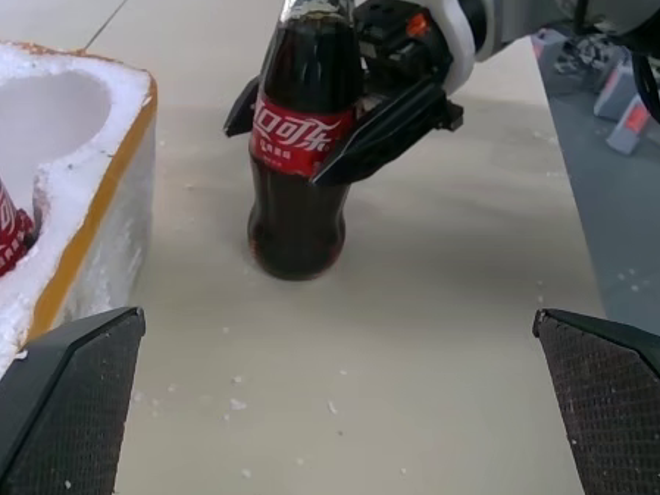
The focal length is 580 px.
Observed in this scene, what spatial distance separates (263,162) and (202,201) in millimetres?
98

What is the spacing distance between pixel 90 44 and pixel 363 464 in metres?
0.414

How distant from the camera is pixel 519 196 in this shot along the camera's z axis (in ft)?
1.358

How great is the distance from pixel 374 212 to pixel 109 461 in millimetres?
305

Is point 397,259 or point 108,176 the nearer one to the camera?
point 108,176

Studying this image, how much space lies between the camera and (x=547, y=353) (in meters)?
0.102

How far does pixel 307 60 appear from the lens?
0.244 m

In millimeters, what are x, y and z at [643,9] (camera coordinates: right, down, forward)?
(165, -126, 325)

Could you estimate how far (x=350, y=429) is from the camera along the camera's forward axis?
0.872ft

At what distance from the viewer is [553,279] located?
359 millimetres

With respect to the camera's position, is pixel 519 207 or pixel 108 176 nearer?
pixel 108 176

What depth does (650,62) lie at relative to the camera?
0.363m

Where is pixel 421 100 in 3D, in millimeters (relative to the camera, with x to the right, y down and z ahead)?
(41, -67, 273)

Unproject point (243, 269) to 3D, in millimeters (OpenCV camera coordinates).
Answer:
(-49, 13, 325)

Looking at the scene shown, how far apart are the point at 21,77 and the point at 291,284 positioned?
169mm

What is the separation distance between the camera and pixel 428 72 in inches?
11.42

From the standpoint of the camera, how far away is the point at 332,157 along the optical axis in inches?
10.44

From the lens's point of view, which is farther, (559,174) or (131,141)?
(559,174)

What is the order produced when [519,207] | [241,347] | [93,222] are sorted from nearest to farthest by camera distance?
1. [93,222]
2. [241,347]
3. [519,207]

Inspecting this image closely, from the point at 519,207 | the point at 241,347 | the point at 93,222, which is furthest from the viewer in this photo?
the point at 519,207

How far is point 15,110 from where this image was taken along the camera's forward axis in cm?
25.9

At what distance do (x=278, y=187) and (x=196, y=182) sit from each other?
110mm

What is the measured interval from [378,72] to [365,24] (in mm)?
27
